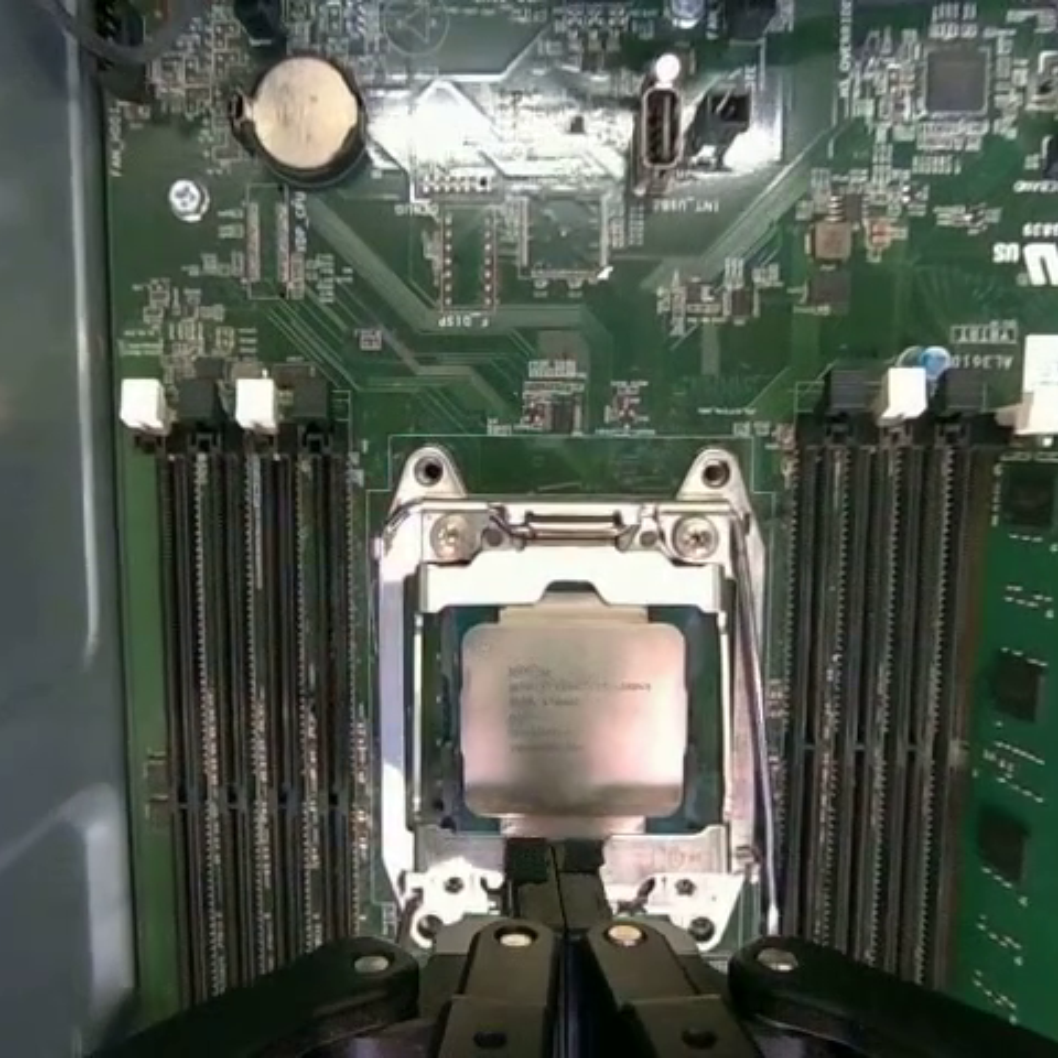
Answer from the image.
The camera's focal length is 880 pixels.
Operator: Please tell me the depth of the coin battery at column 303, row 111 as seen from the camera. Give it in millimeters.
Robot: 160
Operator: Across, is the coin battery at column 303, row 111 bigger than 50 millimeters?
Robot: No.
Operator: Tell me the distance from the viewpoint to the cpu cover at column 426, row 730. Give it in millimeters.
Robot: 176
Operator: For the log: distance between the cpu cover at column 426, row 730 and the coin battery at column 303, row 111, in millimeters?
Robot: 120
